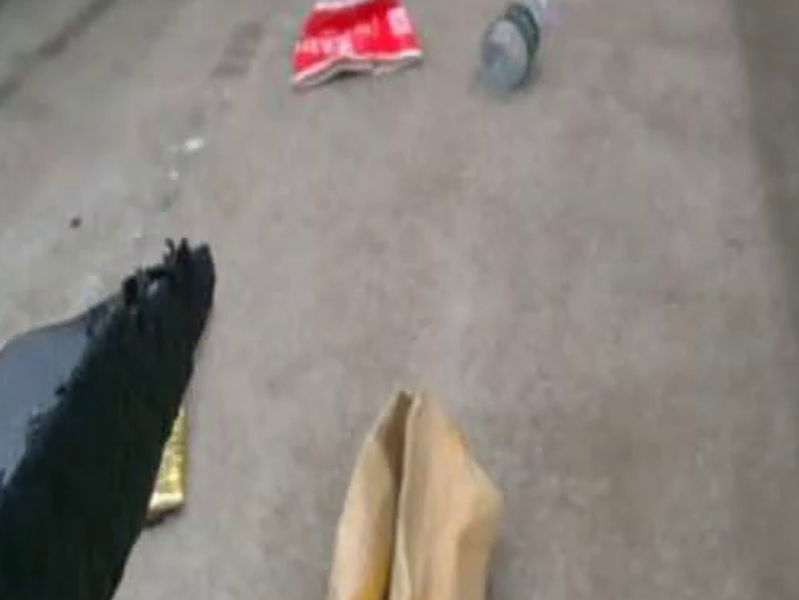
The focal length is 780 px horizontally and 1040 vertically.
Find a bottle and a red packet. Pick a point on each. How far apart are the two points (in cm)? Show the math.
Bottle: at (511, 47), depth ≈ 91.3 cm
Red packet: at (356, 31), depth ≈ 99.9 cm
Difference across the image ≈ 19.8 cm
Depth difference = 99.9 − 91.3 = 8.6 cm
Straight-line distance = √(difference across the image² + depth difference²) = √(19.8² + 8.6²) = 21.6 cm
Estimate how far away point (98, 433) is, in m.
0.096
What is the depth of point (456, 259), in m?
0.731
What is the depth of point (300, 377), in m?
0.640
